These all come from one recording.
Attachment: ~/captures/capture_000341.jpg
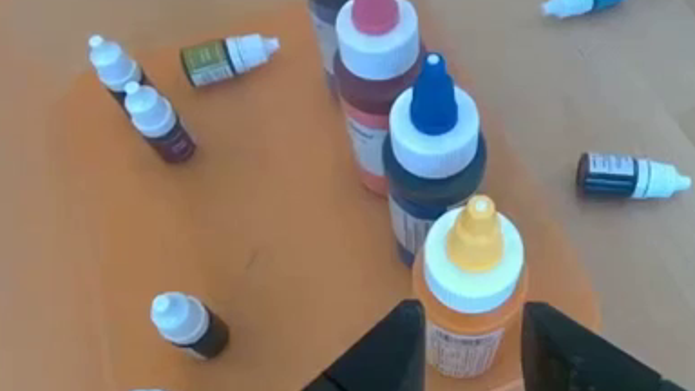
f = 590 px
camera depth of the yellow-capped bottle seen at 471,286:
152 mm
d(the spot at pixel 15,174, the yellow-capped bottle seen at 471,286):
254 mm
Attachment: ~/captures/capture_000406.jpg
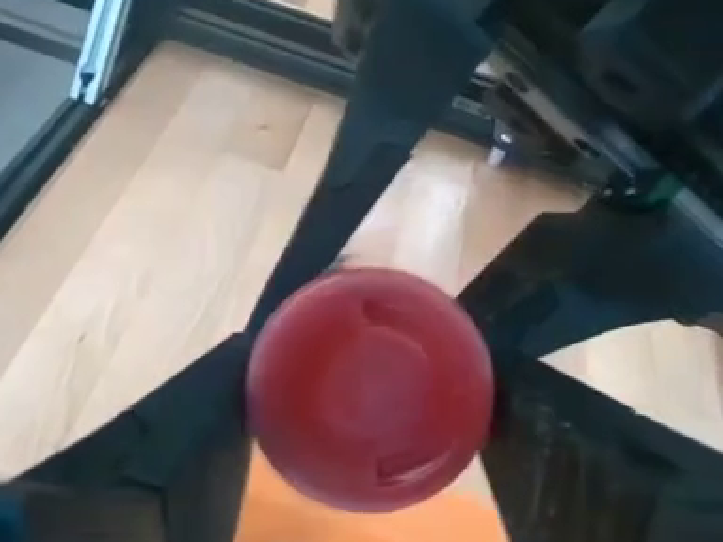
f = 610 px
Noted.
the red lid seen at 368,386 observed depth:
89 mm
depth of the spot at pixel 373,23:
113 mm
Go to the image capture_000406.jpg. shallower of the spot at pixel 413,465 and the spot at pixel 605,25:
the spot at pixel 413,465
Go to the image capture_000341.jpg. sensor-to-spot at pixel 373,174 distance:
259 mm
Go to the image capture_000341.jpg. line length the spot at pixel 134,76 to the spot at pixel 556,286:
211 mm
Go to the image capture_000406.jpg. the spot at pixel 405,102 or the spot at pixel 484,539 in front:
the spot at pixel 405,102
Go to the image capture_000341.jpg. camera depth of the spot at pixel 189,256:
275 mm
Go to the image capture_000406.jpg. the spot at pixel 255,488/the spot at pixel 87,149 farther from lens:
the spot at pixel 87,149
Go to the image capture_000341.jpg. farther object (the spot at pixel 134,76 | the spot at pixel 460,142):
the spot at pixel 134,76
